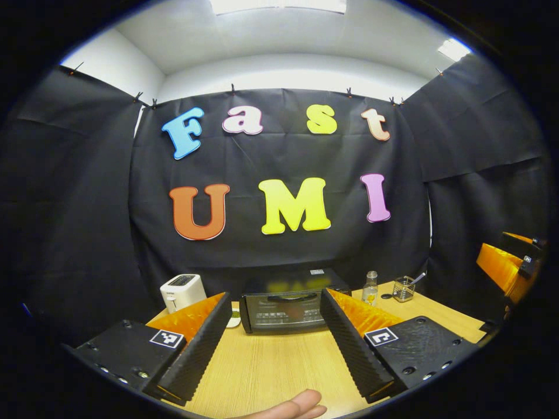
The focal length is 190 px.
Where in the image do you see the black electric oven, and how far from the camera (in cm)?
(286, 311), 47.4 cm

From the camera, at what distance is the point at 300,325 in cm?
47.5

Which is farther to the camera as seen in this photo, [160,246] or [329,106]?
[329,106]

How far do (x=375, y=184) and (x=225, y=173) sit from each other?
0.769 m

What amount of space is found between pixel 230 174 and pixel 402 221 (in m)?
0.967

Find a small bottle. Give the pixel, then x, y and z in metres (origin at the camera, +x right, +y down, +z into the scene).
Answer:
(370, 287), at (0.314, 0.303, 0.538)

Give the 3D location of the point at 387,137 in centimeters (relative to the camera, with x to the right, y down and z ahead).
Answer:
(64.9, -49.4, 90.9)

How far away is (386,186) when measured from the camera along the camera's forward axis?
2.917ft

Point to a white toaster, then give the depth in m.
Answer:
(182, 291), 0.534 m

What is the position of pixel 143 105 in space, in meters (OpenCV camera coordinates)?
(-0.882, -0.781, 0.791)

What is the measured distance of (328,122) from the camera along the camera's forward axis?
96.7 centimetres

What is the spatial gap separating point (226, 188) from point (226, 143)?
27.0cm

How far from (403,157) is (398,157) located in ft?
0.127

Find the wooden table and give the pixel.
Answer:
(267, 367)

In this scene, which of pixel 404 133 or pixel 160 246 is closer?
pixel 160 246

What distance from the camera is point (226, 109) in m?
0.906

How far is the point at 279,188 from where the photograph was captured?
0.891m

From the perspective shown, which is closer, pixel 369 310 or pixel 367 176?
pixel 369 310

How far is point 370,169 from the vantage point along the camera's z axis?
90.3 centimetres

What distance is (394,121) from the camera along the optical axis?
934 mm

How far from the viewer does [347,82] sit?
3.373 ft

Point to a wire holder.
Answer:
[403, 288]
